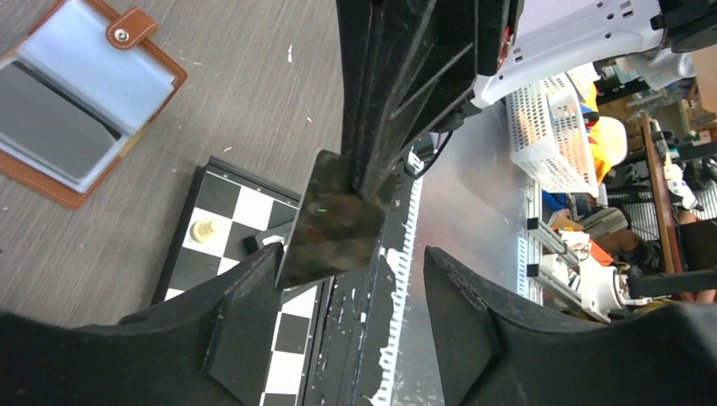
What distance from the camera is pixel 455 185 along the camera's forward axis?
26.69 inches

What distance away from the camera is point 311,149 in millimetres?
468

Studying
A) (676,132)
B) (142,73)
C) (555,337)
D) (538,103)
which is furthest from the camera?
(676,132)

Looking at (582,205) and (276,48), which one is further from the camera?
(582,205)

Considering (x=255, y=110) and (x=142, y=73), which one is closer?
(x=142, y=73)

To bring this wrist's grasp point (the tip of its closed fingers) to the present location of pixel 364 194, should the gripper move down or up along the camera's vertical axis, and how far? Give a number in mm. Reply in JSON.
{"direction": "up", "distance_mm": 22}

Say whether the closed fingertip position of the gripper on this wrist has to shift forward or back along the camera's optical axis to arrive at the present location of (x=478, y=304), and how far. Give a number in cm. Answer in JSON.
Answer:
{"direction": "back", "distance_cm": 6.7}

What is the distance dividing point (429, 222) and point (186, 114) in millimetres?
395

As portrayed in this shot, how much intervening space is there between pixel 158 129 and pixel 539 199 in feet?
2.942

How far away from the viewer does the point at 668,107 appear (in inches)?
116.98

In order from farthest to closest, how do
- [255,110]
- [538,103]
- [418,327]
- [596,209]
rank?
[596,209], [538,103], [418,327], [255,110]

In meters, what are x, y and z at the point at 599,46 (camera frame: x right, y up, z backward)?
(0.256, 0.168, -0.385)

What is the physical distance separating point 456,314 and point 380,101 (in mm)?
79

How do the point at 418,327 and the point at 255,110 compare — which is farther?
the point at 418,327

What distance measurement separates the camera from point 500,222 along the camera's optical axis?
2.518ft

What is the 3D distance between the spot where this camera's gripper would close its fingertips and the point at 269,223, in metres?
0.232

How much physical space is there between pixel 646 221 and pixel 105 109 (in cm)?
377.7

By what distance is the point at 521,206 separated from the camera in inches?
33.61

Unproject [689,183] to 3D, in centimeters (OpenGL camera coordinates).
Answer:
(272.6, 16.5, -297.5)

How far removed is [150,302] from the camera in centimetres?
31.4

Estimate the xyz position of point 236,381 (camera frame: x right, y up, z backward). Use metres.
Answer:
(-0.030, -0.044, -0.090)

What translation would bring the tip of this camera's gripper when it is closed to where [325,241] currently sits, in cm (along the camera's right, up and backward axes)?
(-1.1, 0.3, -0.3)

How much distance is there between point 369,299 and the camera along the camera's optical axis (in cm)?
48.2

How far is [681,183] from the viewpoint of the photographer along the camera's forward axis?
255.1 cm

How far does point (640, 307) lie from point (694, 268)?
179.2cm

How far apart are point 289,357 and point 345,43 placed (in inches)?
11.98

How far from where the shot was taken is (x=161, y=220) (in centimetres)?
33.3
